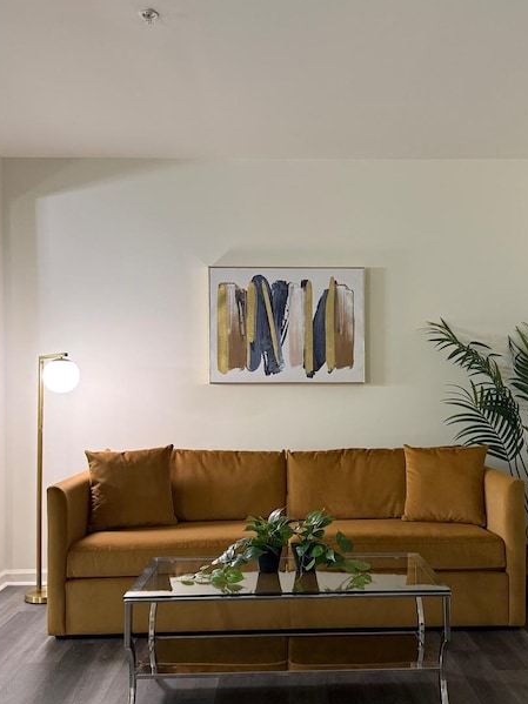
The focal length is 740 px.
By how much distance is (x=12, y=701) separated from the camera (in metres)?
2.94

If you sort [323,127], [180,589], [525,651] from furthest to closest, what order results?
[323,127]
[525,651]
[180,589]

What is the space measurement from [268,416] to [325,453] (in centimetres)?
52

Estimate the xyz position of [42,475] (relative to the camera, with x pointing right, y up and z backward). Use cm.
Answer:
(-141, -79, -477)

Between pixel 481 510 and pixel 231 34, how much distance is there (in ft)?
9.05

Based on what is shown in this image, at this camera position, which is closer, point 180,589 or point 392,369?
point 180,589

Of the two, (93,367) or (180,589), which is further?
(93,367)

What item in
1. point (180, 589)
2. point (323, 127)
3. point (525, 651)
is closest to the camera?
point (180, 589)

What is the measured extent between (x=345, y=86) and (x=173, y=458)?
2313 mm

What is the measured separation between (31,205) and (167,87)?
5.20 ft

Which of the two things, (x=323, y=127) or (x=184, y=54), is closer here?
(x=184, y=54)

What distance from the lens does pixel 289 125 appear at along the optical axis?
13.9ft

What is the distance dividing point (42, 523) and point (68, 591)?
1163mm

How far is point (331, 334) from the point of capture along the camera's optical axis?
4.74 meters

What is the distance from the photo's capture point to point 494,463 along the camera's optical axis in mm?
4701

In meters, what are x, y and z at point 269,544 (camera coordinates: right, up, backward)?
(0.03, -0.80, -3.04)

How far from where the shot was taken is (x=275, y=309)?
4.76 meters

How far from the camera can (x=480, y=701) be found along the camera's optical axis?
9.17 feet

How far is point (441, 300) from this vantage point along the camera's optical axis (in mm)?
4780

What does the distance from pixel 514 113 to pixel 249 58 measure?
1.56 m

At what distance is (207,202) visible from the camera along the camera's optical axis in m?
4.87

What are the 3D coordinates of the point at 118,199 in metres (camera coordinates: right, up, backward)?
(-0.94, 0.99, -4.88)

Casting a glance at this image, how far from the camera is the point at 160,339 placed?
483 centimetres
